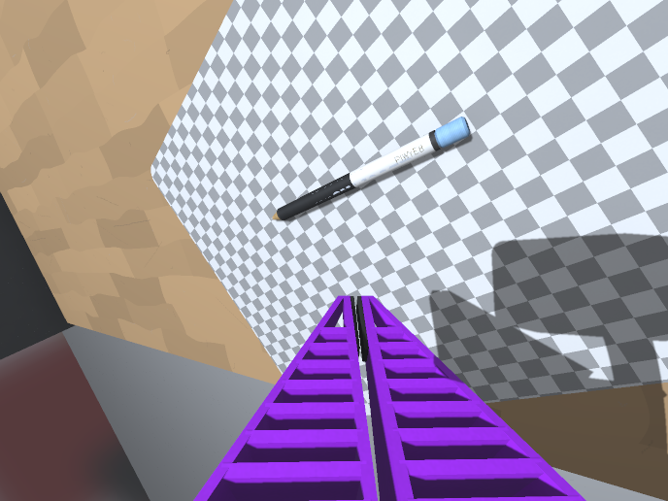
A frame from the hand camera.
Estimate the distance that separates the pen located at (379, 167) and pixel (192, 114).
15.5 cm

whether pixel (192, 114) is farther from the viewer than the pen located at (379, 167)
Yep

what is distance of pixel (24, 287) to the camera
53.2 cm

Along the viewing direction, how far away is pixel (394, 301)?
18.3 cm

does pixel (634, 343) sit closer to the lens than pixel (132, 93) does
Yep

